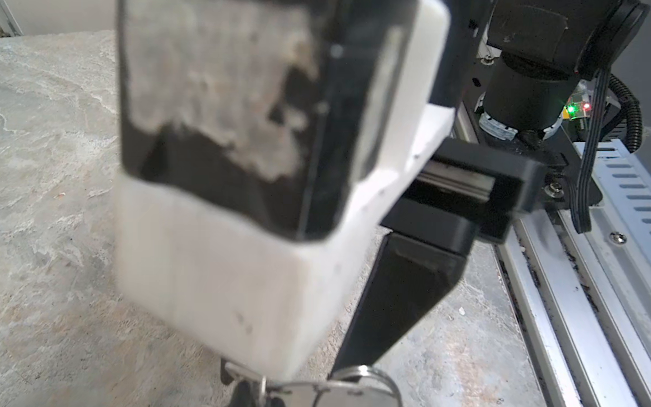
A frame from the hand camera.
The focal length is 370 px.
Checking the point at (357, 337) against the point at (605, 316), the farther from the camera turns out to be the point at (605, 316).
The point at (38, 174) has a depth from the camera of 36.1 cm.
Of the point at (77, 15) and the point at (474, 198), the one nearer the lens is the point at (474, 198).
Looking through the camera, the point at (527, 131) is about 38.9 cm away.
